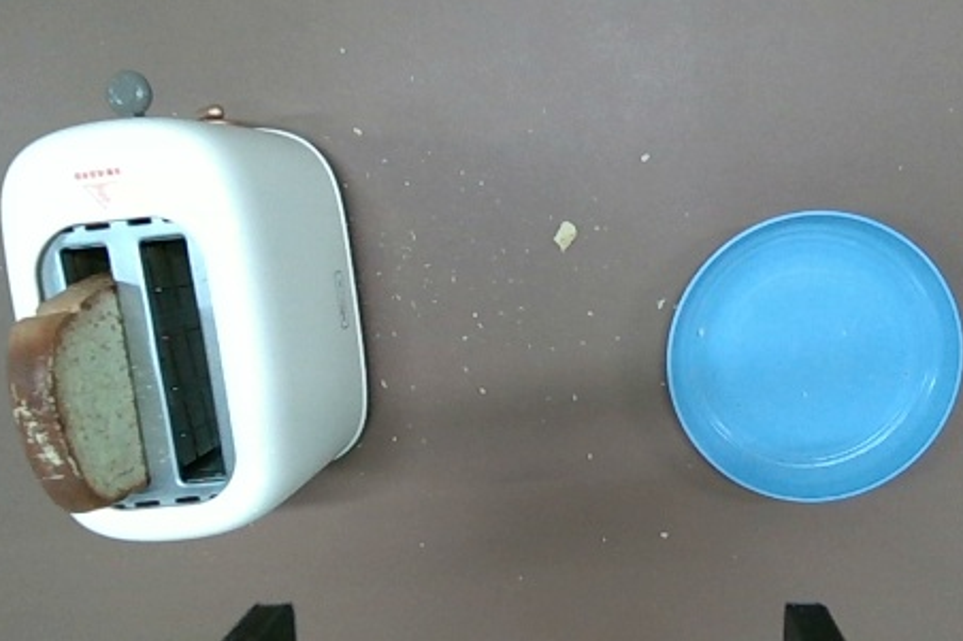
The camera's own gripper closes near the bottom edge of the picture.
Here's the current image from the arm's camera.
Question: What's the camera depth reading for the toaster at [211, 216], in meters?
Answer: 0.410

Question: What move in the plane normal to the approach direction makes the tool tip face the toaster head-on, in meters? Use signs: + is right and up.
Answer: (-0.181, 0.087)

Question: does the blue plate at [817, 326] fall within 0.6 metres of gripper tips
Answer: Yep.

